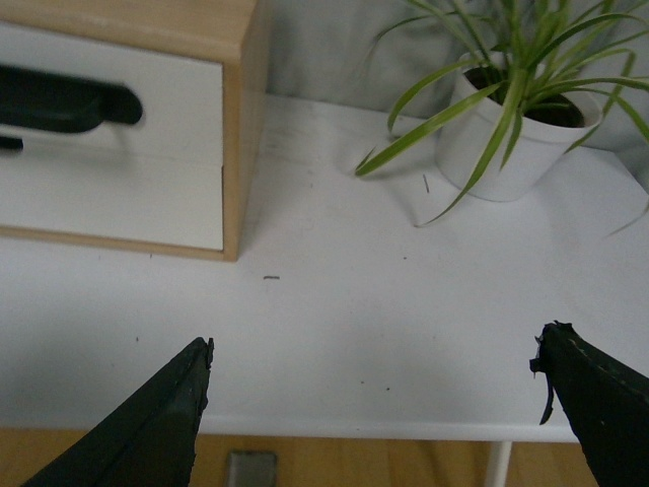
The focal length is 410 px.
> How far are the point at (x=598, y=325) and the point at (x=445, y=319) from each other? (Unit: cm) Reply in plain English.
~18.3 centimetres
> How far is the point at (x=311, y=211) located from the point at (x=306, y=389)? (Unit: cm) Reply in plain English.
My estimate is 21.0 centimetres.
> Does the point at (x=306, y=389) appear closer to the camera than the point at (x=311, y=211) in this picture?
Yes.
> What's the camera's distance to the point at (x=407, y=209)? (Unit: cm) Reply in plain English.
I'd estimate 50.4 centimetres.
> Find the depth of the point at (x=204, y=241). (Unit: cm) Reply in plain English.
I'd say 37.3 centimetres.
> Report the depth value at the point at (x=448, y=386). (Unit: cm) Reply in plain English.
I'd estimate 35.7 centimetres.
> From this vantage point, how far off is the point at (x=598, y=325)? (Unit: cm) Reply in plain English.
Depth: 43.9 centimetres.
